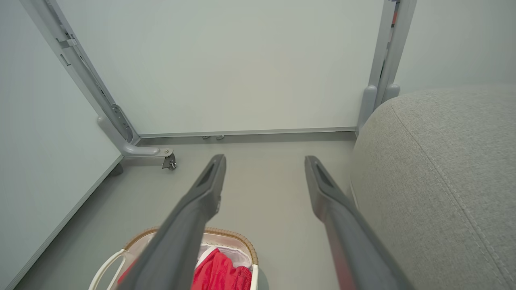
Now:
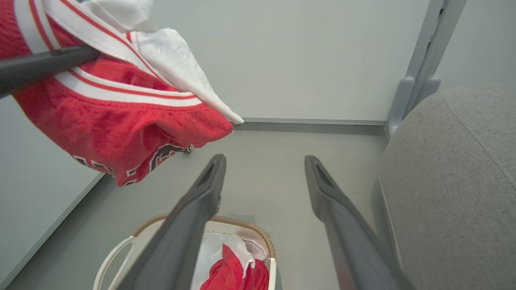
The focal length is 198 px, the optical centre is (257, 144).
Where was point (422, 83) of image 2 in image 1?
[383, 90]
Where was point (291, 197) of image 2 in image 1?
[273, 203]
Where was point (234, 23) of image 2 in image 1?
[210, 45]
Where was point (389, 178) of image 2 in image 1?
[356, 178]
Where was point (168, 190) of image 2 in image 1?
[155, 206]
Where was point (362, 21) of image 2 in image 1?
[324, 39]
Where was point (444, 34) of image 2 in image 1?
[396, 47]
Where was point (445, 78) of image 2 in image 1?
[403, 85]
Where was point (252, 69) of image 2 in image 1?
[230, 86]
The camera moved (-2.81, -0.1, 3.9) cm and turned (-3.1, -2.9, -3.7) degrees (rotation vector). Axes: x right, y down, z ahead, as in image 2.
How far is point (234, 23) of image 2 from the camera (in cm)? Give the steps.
Same point in image 1: (210, 45)
Lens distortion: small
Corrected for the turn = (210, 45) rotated by (3.1, 2.9, 3.7) degrees = (226, 30)
Parallax in x = 226 − 234 = -8 px, too small to triangulate
Depth ≈ 56.0 cm
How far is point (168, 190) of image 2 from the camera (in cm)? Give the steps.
Same point in image 1: (155, 206)
Lens distortion: small
Corrected for the turn = (155, 206) rotated by (3.1, 2.9, 3.7) degrees = (165, 187)
Parallax in x = 165 − 168 = -3 px, too small to triangulate
Depth ≈ 66.6 cm
